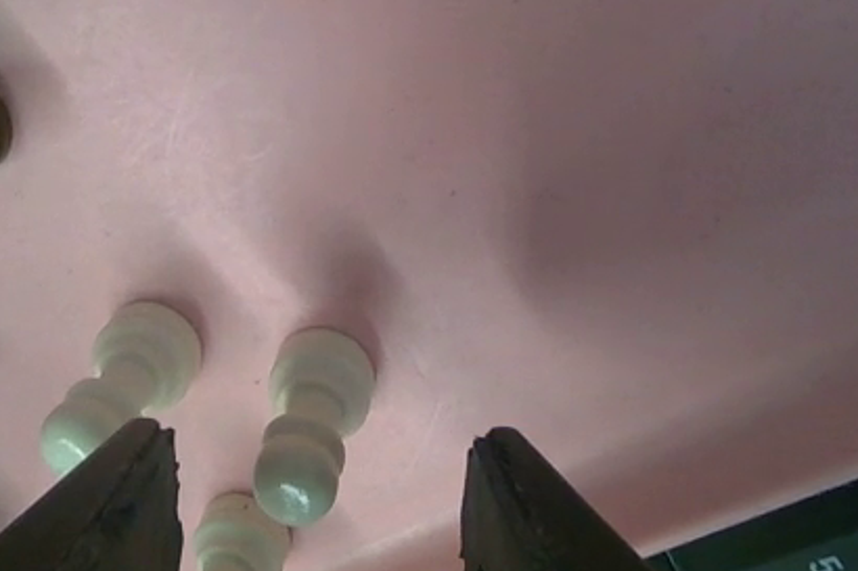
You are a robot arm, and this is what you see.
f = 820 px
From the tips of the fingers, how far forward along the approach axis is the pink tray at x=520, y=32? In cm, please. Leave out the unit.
2.7
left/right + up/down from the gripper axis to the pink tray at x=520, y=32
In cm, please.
right: 2.3, then up: 4.5
